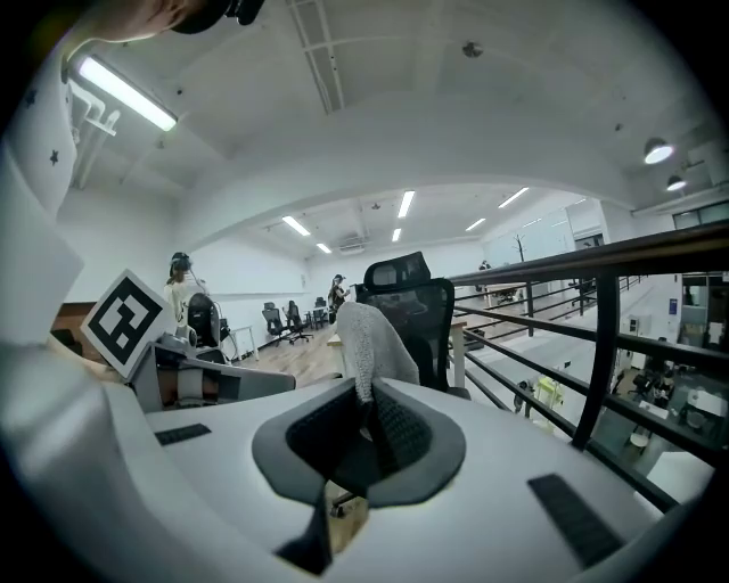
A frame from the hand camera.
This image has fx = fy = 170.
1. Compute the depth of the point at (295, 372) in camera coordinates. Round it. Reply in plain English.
In this image, the depth of the point at (295, 372) is roughly 2.3 m.
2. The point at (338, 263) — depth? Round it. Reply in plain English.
The estimated depth of the point at (338, 263) from the camera is 5.3 m.
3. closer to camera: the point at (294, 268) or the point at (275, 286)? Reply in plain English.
In this photo, of the point at (294, 268) and the point at (275, 286), the one closer to the camera is the point at (275, 286).
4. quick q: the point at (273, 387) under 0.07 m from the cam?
no
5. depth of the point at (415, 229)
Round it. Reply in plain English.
The camera depth at the point at (415, 229) is 4.8 m.
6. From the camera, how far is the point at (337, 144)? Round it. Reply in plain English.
Looking through the camera, the point at (337, 144) is about 1.6 m away.
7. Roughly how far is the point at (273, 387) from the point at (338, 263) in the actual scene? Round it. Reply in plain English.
The real-world distance between the point at (273, 387) and the point at (338, 263) is approximately 5.4 m.
